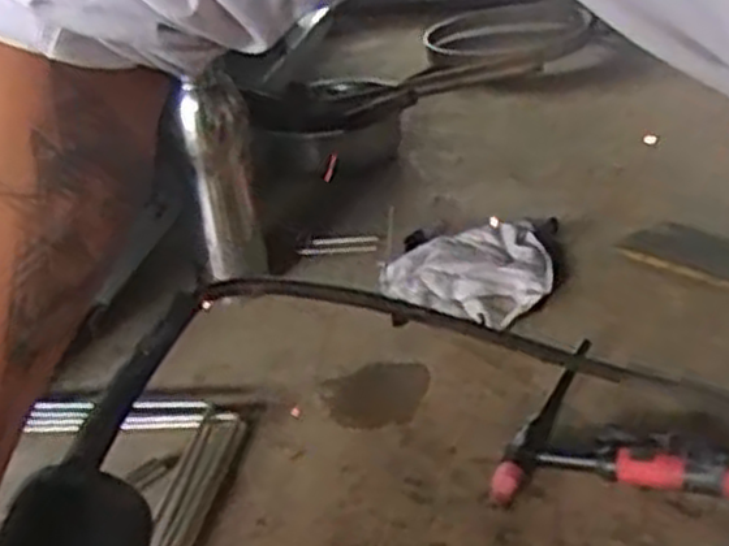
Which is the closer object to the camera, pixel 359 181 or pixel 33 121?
pixel 33 121

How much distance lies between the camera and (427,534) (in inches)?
24.13

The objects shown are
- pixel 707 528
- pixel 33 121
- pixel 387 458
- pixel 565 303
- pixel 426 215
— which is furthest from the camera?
pixel 426 215

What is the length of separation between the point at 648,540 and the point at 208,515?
0.272 meters

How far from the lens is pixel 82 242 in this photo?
1.261 ft

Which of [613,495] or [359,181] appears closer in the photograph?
[613,495]

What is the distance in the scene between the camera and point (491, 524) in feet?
2.015

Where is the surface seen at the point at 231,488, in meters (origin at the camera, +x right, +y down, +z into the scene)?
(-0.088, 0.142, 0.673)

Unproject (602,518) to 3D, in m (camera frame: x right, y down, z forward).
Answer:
(0.145, 0.150, 0.613)

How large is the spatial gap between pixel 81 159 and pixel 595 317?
527 mm

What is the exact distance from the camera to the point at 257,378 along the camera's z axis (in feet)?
2.560

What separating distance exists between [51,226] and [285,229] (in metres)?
0.687

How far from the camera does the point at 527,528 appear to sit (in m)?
0.611

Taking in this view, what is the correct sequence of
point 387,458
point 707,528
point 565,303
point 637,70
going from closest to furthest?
point 707,528 → point 387,458 → point 565,303 → point 637,70

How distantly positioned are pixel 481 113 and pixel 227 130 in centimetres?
57.2

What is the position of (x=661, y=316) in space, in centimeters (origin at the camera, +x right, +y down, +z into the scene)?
(24.0, 3.5, 80.5)

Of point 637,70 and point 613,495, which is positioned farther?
point 637,70

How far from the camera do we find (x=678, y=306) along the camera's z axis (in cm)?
81.1

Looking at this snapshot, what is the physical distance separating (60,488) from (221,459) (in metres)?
0.300

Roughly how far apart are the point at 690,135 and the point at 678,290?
36.8 centimetres

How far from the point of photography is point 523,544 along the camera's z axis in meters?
0.600

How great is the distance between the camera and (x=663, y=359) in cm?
74.9

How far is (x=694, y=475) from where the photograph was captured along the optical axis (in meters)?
0.598
